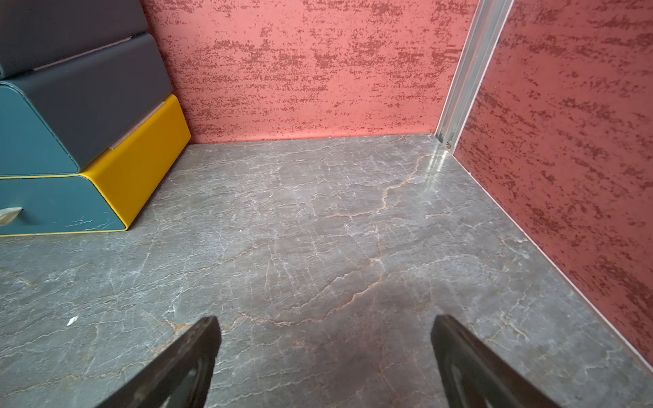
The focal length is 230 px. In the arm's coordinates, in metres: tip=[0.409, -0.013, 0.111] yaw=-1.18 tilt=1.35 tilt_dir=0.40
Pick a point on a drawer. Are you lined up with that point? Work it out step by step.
Drawer: pixel (71, 106)
Where the gripper would land if it went straight down: (325, 397)
Gap right in the image ~ -0.220 m
Gap up in the image ~ 0.157 m
Image right, in the arm's axes = (cos(yaw), sin(yaw)) = (cos(-1.18), sin(-1.18)) = (0.381, -0.925)
Image up, in the arm's axes = (-sin(yaw), cos(yaw)) = (0.925, 0.381)
Move = gap right * image right + gap up * image up = -0.220 * (0.381, -0.925) + 0.157 * (0.925, 0.381) = (0.061, 0.263) m
Target = tip + move = (0.409, -0.013) + (0.061, 0.263) = (0.470, 0.250) m
Length of the move = sqrt(0.061**2 + 0.263**2) = 0.270 m
Lined up (within 0.02 m)? 0.270 >= 0.02, so no
